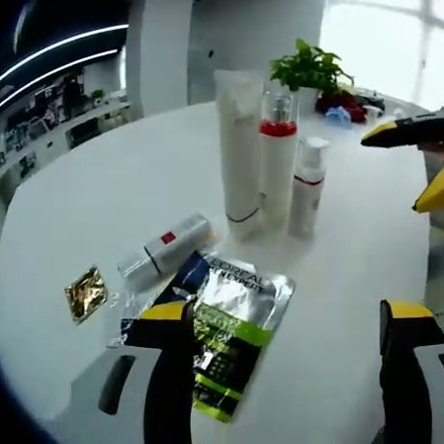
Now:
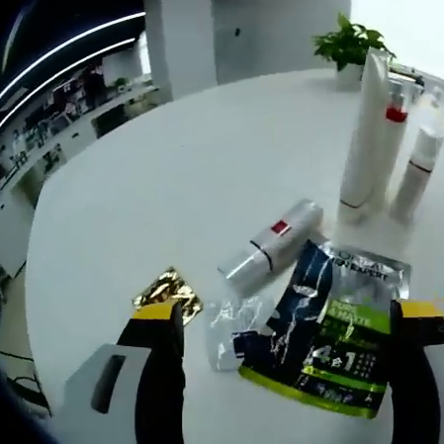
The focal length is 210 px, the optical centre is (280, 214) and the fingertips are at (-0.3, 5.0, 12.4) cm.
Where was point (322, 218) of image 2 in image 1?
[212, 231]
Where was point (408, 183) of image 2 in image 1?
[295, 197]
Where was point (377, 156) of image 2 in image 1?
[255, 171]
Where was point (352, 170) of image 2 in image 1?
[226, 185]
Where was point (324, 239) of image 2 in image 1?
[211, 250]
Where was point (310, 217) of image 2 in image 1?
[197, 229]
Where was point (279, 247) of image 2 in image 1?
[162, 253]
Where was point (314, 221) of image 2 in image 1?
[202, 233]
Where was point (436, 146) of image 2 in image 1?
[321, 156]
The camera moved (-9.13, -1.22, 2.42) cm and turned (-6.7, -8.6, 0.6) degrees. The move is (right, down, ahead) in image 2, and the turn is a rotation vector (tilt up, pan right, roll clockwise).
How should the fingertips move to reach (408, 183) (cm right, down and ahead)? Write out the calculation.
In image 1: (295, 197)
Lens distortion: too large to triangulate
Depth ≈ 19.8 cm
Right of the camera ≈ 14.1 cm
Down from the camera ≈ -3.4 cm
From the fingertips = (right, down, depth) − fingertips = (14.1, -3.4, 19.8) − (-0.3, 5.0, 12.4) = (14.4, -8.4, 7.4) cm
Between the fingers? no
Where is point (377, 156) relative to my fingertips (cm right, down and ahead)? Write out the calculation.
In image 1: (255, 171)
Lens distortion: too large to triangulate
Depth ≈ 18.3 cm
Right of the camera ≈ 9.4 cm
Down from the camera ≈ -5.6 cm
From the fingertips = (right, down, depth) − fingertips = (9.4, -5.6, 18.3) − (-0.3, 5.0, 12.4) = (9.7, -10.6, 5.9) cm
Between the fingers? no
